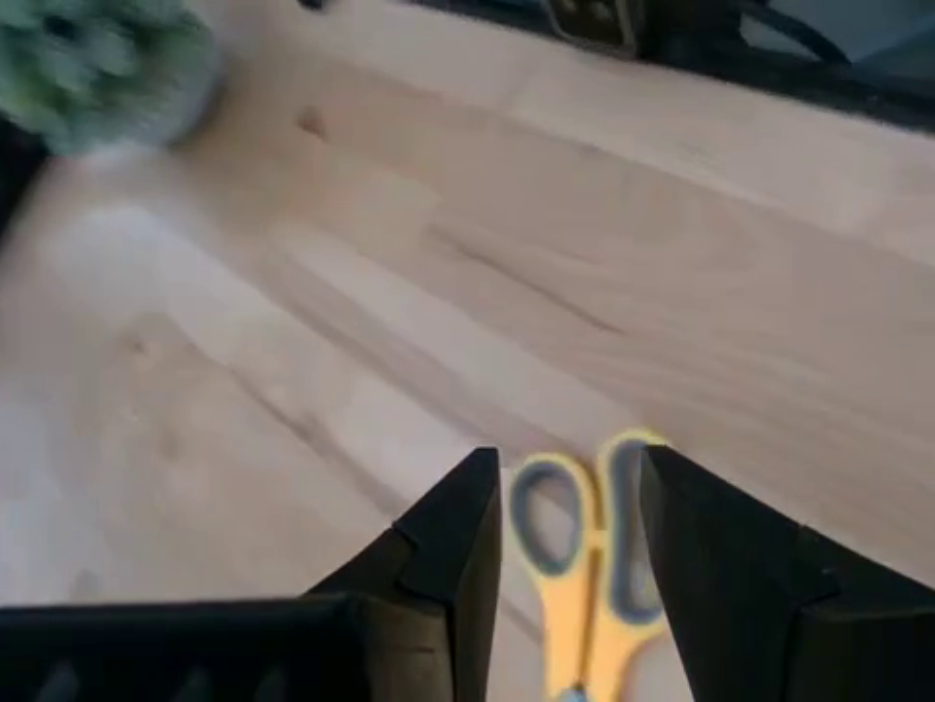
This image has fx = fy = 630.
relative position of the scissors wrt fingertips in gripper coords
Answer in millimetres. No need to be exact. right by 19, then down by 107, then forward by 77
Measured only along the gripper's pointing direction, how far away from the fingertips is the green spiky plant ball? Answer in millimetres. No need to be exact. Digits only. 257
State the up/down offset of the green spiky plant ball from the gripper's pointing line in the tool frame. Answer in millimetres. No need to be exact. up by 85
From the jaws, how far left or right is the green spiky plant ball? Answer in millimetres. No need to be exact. left by 228
